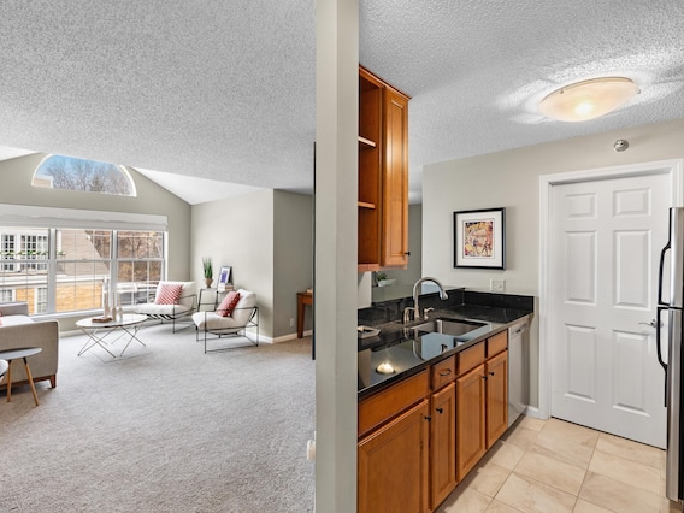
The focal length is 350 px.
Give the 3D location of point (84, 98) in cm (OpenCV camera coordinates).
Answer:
(-163, -100, 221)

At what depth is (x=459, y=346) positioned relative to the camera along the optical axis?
1919 mm

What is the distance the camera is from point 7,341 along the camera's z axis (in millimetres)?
3222

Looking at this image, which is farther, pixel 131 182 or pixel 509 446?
pixel 131 182

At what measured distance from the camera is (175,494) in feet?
6.55

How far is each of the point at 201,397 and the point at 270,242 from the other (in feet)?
8.60

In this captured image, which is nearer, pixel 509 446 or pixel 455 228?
pixel 509 446

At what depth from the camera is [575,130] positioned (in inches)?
107

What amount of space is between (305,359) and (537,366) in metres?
2.64

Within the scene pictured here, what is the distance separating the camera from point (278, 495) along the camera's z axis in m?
2.00

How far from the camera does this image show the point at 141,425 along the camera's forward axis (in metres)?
2.78

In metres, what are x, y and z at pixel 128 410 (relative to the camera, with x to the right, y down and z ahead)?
(-1.87, 1.34, 3.05)

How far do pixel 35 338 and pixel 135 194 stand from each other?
3.72 m

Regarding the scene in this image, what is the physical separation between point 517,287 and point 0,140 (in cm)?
461

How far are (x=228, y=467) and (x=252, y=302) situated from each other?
3.16 meters

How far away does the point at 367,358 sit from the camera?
1706 millimetres

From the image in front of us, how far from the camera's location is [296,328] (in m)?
5.72

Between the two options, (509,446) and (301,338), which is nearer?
(509,446)

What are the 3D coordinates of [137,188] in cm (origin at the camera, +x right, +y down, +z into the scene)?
(-378, -126, 645)

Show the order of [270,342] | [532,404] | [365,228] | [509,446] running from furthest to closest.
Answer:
[270,342] > [532,404] > [509,446] > [365,228]

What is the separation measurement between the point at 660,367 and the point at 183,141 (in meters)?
4.14

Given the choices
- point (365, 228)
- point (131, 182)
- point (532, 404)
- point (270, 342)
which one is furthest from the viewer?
point (131, 182)

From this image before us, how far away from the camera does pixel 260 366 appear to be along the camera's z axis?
13.9 feet
